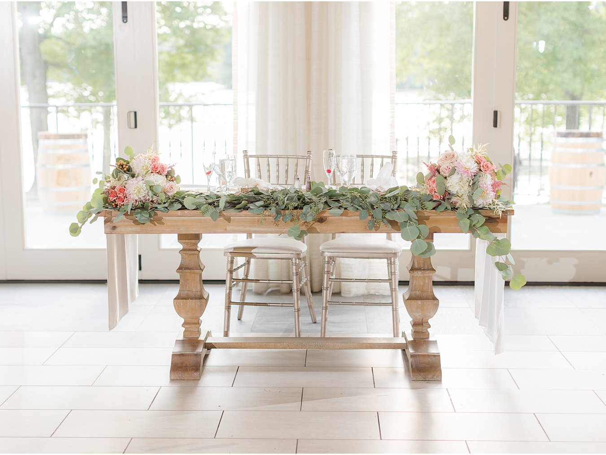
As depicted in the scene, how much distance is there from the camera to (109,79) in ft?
13.3

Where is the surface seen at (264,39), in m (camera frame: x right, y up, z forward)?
(-0.23, 1.09, 3.81)

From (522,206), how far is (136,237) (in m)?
2.50

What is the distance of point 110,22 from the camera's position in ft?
13.2

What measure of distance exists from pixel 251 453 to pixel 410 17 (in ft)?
9.42

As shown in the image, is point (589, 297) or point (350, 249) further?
point (589, 297)

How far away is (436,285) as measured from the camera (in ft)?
13.7

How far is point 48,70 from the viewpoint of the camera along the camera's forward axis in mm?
4061

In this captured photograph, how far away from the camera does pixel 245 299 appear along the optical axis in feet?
12.2

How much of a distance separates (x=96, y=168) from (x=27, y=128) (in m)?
0.50

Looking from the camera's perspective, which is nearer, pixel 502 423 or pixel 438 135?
pixel 502 423

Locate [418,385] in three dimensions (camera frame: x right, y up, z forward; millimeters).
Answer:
(457, -623, 2607)

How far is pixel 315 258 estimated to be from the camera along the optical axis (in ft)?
13.0

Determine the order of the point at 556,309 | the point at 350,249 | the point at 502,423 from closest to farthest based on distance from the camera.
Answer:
the point at 502,423
the point at 350,249
the point at 556,309

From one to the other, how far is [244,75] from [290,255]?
1366 millimetres

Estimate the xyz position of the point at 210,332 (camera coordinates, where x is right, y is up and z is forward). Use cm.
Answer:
(-42, -47, 294)

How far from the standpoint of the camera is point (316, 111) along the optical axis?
388 cm

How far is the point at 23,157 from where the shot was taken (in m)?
4.13

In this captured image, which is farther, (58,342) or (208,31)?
(208,31)

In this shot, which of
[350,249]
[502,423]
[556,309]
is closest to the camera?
[502,423]

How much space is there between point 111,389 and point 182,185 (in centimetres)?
195

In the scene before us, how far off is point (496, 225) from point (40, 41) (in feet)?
9.97

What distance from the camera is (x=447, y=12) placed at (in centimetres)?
399
